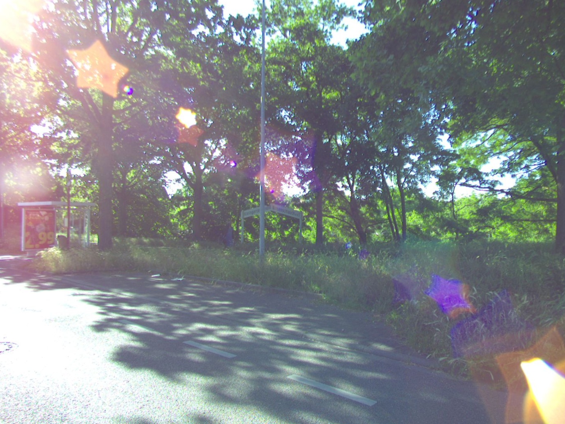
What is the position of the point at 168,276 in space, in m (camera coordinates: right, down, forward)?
(-3.22, 1.79, 11.98)

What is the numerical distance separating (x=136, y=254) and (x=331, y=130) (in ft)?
29.5

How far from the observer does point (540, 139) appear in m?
20.5

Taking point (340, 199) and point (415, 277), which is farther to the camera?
point (340, 199)

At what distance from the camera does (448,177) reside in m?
20.7

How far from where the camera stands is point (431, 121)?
444 inches

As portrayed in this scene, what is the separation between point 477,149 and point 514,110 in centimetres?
1996

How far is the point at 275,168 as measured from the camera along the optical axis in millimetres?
17300

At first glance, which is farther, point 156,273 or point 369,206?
point 369,206

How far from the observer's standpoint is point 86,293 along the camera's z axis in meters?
9.79

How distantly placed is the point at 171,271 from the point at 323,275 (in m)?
5.41

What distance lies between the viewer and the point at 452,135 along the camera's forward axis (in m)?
23.8

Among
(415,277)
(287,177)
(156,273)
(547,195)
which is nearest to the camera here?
(415,277)

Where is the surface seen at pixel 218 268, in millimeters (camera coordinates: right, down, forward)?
(-1643, 1406, 10746)

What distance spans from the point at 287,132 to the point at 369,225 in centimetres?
1220

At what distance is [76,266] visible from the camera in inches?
524

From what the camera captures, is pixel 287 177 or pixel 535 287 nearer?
pixel 535 287

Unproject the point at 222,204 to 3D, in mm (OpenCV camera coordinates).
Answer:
(-3911, -435, 27356)

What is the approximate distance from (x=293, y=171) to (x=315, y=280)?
10.9 metres

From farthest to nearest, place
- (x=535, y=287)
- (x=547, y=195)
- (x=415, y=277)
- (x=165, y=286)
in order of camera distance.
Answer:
(x=547, y=195) → (x=165, y=286) → (x=415, y=277) → (x=535, y=287)

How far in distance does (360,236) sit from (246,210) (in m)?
8.92

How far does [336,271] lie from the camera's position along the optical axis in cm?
833

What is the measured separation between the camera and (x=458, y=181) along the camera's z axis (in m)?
23.5
